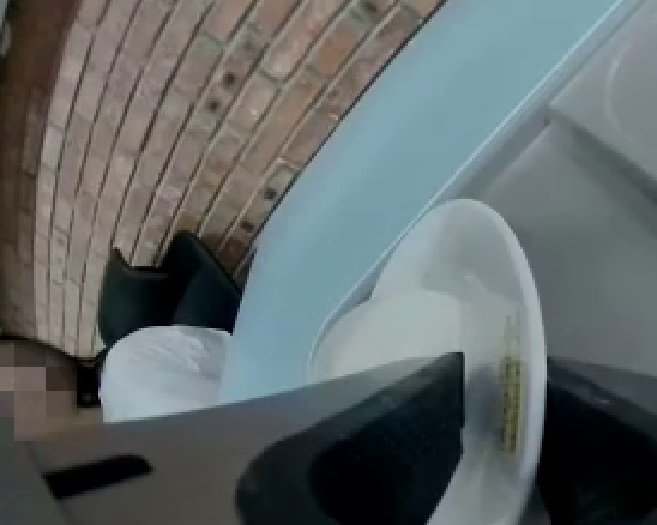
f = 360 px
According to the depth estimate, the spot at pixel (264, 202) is 815 mm from the camera.
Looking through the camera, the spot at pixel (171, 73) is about 637 mm away.
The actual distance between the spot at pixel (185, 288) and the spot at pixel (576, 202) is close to 852 mm.
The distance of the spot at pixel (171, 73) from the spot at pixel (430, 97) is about 522 mm.
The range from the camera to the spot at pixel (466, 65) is 298 mm.
